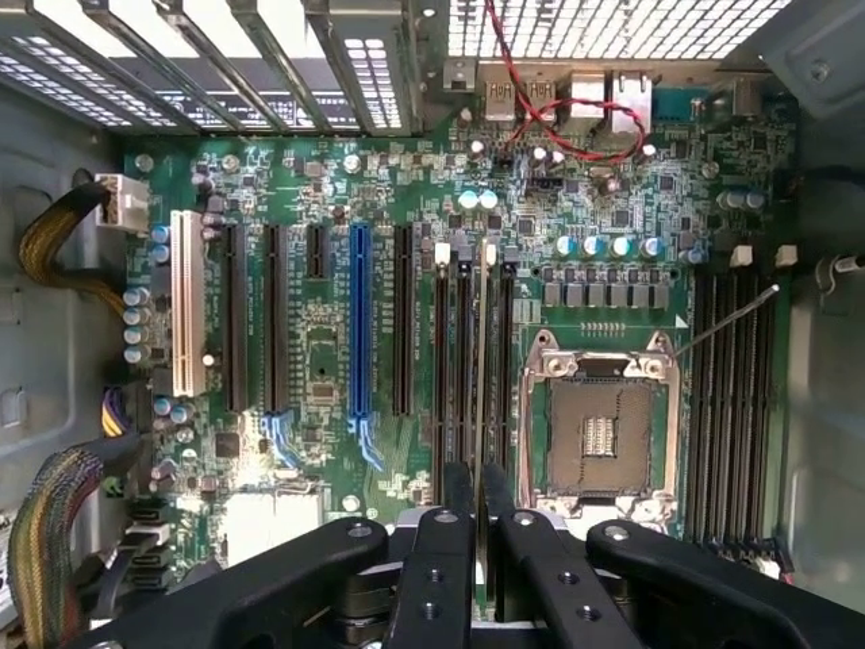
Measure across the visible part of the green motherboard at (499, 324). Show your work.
Physical size ≈ 26.8 cm
Opposite edges: (147, 351), (693, 310)
Size in the image = √((693 - 147)² + (351 - 310)²) = 548 px
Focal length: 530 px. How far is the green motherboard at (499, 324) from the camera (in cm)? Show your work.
Depth = focal length × physical size / size in the image = 530 × 26.8 / 548 = 25.9 cm
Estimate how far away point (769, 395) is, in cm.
25.8
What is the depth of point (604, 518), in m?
0.260
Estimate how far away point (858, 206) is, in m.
0.214
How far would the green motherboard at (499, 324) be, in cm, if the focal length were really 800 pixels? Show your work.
Depth = focal length × physical size / size in the image = 800 × 26.8 / 548 = 39.1 cm
